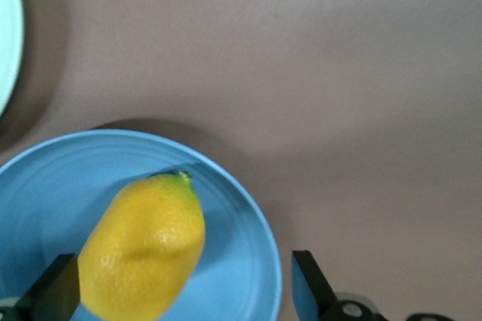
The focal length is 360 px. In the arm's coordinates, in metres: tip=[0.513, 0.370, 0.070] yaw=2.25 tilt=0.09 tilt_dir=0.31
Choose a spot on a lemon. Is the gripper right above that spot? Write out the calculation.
Lemon: pixel (143, 250)
Spot straight below the gripper: (189, 232)
Offset right in the picture ≈ -0.022 m
Offset up in the picture ≈ -0.004 m
Picture right, in the arm's axes = (cos(yaw), sin(yaw)) = (cos(2.25), sin(2.25)) = (-0.628, 0.778)
Picture up, in the arm's axes = (-sin(yaw), cos(yaw)) = (-0.778, -0.628)
Move = offset right × picture right + offset up × picture up = -0.022 × (-0.628, 0.778) + (-0.004) × (-0.778, -0.628) = (0.017, -0.015) m
Goal = tip + move = (0.513, 0.370) + (0.017, -0.015) = (0.530, 0.355) m
Length of the move = √(0.017² + (-0.015)²) = 0.023 m
Lined up (within 0.02 m)? 0.023 ≥ 0.02, so no
